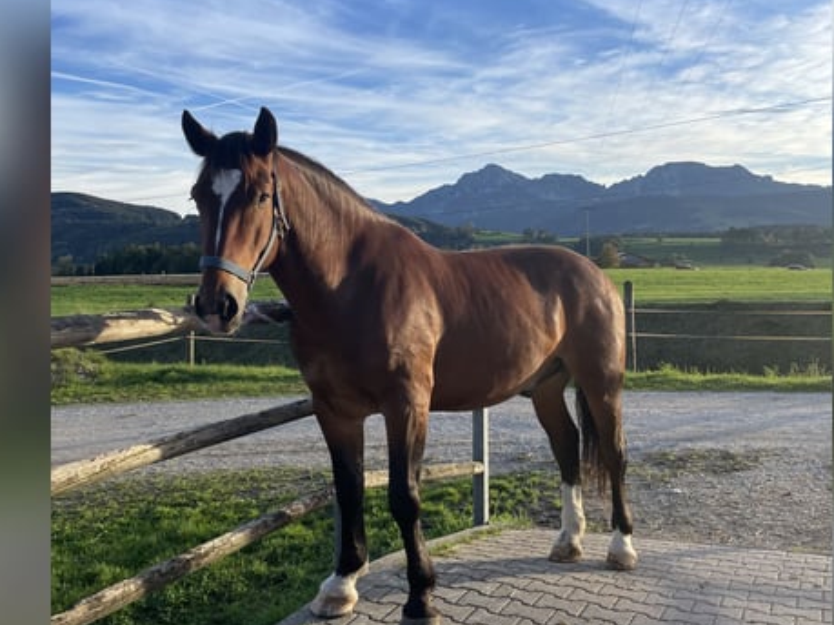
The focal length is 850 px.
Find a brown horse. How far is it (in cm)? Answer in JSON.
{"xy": [411, 342], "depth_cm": 354.5}
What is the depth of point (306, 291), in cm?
344.5
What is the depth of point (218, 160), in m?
3.158
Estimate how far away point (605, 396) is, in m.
4.268
